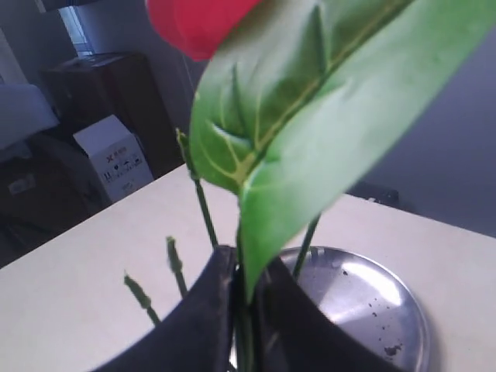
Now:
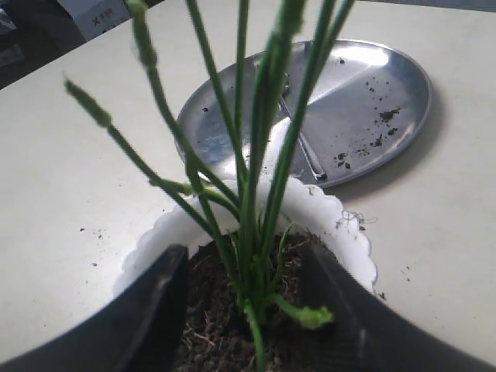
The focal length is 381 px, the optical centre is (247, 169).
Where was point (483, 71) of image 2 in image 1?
[472, 306]
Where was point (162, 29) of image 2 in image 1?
[178, 202]
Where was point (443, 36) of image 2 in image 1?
[433, 256]
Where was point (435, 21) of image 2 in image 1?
[424, 235]
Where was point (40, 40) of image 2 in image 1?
[54, 169]
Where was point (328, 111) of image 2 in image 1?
hidden
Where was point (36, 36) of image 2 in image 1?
[50, 166]
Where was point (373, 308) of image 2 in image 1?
on the gripper
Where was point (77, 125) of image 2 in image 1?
[96, 318]
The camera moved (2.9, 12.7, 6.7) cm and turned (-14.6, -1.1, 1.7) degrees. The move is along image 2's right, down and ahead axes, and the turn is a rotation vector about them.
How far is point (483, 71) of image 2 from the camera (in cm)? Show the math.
Same point in image 1: (472, 306)
Lens distortion: small
Without the rotation = (472, 306) rotated by (14.6, 1.1, -1.7) degrees = (472, 198)
Disparity in y = 198 - 71 = 127 px
Pixels from centre = 198 - 169 = 29 px
Depth = (focal length · move down - pixels from centre · move ahead) / disparity = (381 · 12.7 - 29 · 6.7) / 127 = (4838.7 - 194.3) / 127 = 4644.4 / 127 = 36.6 cm
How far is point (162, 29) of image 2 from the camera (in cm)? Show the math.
Same point in image 1: (178, 202)
Lens distortion: small
Without the rotation = (178, 202) rotated by (14.6, 1.1, -1.7) degrees = (184, 106)
Disparity in y = 106 - 29 = 77 px
Pixels from centre = 106 - 169 = -63 px
Depth = (focal length · move down - pixels from centre · move ahead) / disparity = (381 · 12.7 - (-63) · 6.7) / 77 = (4838.7 - (-422.1)) / 77 = 5260.8 / 77 = 68.3 cm
